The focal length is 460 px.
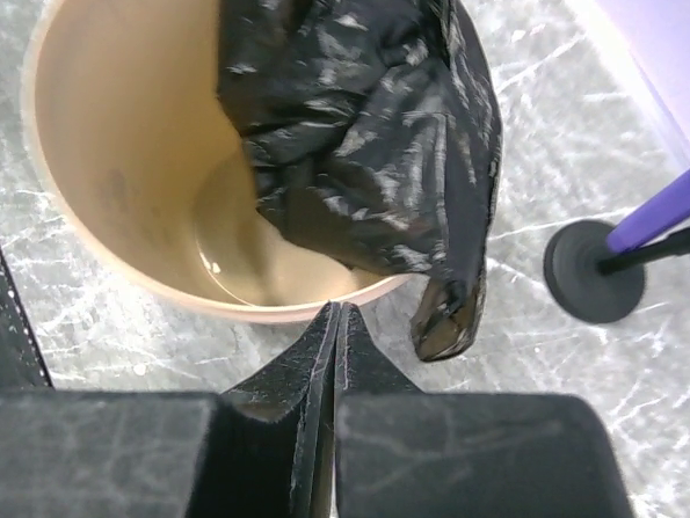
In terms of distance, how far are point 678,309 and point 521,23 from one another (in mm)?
388

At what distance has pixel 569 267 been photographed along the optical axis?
0.48 m

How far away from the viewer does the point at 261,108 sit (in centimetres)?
25.2

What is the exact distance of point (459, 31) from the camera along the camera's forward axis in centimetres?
24.3

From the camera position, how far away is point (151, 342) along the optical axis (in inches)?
17.07

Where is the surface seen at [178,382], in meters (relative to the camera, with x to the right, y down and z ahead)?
(-0.156, 0.116, 0.428)

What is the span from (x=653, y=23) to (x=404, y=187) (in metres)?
0.53

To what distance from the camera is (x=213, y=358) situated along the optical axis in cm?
43.6

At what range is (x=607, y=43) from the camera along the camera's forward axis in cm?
56.4

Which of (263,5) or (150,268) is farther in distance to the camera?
(150,268)

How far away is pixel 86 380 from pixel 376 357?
0.41m

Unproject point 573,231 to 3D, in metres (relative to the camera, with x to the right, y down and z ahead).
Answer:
(0.251, -0.031, 0.492)

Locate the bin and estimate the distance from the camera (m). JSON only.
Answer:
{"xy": [116, 158], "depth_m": 0.303}

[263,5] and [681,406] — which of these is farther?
[681,406]

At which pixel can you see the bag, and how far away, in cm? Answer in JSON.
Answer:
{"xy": [447, 321], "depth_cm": 22.9}

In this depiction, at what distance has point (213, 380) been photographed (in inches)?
17.00

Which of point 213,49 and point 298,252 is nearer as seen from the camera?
point 213,49

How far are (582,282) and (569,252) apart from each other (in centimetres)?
3.5

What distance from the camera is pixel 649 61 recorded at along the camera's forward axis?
1.818 ft
